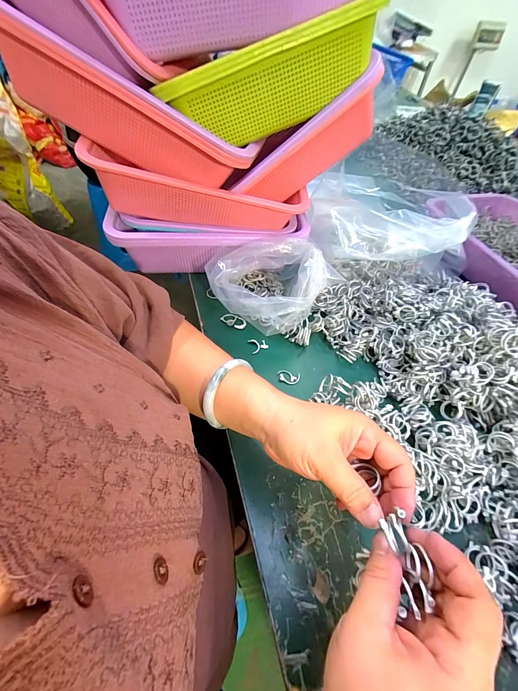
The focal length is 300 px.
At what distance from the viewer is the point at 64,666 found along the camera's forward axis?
11.3 cm

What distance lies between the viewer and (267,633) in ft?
2.48

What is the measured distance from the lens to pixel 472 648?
0.14 metres

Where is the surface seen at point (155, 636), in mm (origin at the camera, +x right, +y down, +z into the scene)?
(-52, 147, 150)

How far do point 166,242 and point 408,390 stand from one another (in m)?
0.38

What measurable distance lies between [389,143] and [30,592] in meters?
1.18

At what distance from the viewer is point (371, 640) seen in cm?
15.3

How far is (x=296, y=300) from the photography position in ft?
1.27

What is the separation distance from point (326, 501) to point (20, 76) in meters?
0.56

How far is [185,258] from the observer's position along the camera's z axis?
45.5 cm

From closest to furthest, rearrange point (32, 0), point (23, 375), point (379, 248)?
1. point (23, 375)
2. point (32, 0)
3. point (379, 248)

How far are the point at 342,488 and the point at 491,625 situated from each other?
3.51 inches

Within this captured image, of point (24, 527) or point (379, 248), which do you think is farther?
point (379, 248)

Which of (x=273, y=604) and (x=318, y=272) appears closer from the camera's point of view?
(x=273, y=604)

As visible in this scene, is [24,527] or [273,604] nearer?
[24,527]

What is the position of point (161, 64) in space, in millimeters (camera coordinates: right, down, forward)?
(-99, -287, 302)

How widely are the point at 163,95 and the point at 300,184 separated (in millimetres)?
203

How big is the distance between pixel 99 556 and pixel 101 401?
0.08 metres

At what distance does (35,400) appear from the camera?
0.14 metres

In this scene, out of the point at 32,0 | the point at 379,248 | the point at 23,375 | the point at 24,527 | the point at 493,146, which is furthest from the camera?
the point at 493,146

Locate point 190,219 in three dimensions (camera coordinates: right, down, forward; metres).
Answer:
(-0.099, -0.182, 0.429)

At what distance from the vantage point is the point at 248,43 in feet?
0.96

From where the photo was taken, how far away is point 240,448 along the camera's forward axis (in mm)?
330
